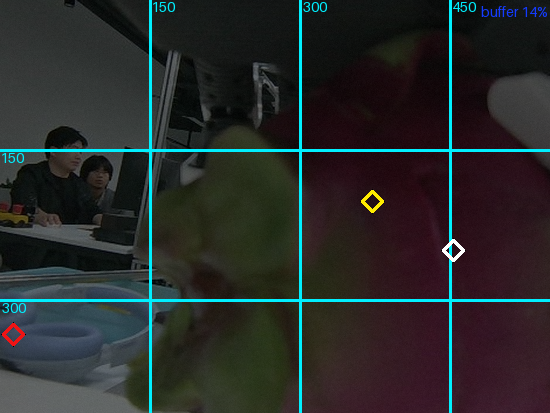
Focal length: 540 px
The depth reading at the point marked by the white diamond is seven centimetres.
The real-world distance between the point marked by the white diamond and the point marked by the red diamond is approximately fifty-two centimetres.
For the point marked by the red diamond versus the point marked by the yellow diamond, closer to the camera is the point marked by the yellow diamond.
